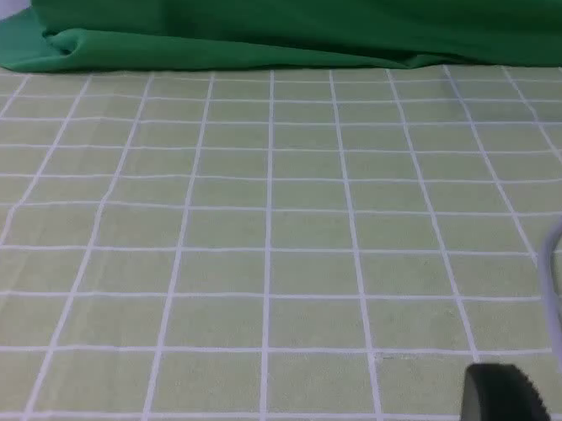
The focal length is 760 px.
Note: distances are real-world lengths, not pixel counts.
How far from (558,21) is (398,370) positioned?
1.284 feet

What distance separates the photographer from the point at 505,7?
23.78 inches

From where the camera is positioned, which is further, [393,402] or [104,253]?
[104,253]

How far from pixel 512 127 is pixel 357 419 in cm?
29.8

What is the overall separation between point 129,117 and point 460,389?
327 millimetres

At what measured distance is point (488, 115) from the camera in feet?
1.802

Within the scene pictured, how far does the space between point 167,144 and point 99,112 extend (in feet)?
0.240

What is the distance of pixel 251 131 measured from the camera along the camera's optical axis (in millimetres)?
529

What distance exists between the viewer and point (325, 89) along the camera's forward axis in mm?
591

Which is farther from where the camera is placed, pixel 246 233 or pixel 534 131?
pixel 534 131

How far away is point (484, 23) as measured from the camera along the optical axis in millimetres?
616

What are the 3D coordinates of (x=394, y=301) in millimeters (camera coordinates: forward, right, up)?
(372, 56, -45)

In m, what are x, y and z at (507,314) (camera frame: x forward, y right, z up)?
(0.362, 0.109, -0.050)

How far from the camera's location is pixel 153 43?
619mm

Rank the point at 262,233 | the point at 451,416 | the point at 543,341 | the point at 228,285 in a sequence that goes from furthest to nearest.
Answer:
the point at 262,233 → the point at 228,285 → the point at 543,341 → the point at 451,416

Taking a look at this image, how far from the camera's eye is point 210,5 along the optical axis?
2.055ft

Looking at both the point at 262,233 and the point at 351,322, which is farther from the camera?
the point at 262,233

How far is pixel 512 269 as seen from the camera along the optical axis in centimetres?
39.4

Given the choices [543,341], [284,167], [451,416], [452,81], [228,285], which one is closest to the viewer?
[451,416]

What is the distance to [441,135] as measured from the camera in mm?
524

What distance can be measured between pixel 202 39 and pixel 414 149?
22.4 cm

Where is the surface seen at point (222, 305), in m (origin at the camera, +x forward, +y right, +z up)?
(0.370, -0.029, -0.046)

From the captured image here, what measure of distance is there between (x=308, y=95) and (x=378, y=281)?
23.5 centimetres
